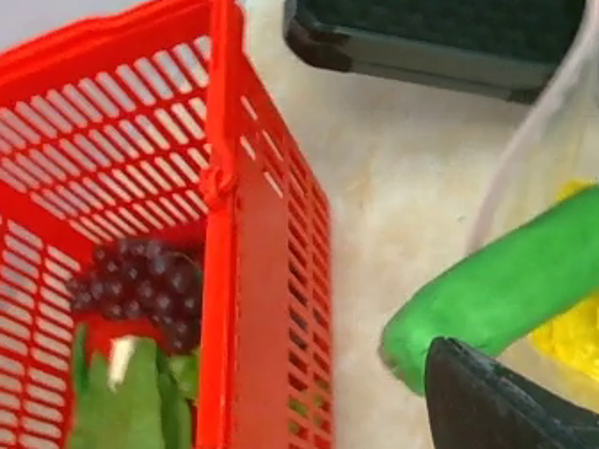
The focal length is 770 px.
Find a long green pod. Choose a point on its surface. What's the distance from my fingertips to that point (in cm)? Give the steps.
Where the fingertips would meet: pixel (197, 357), depth ≈ 14.9 cm
Long green pod: pixel (569, 252), depth ≈ 25.2 cm
Ahead = object depth − fingertip depth = 25.2 − 14.9 = 10.3 cm
Right of the fingertips ≈ 12.2 cm
Down from the fingertips ≈ -2.1 cm
Distance = √(ahead² + right² + down²) = √(10.3² + 12.2² + (-2.1)²) = 16.1 cm
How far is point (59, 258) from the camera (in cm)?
73.0
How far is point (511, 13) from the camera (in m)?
0.540
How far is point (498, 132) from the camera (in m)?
0.589
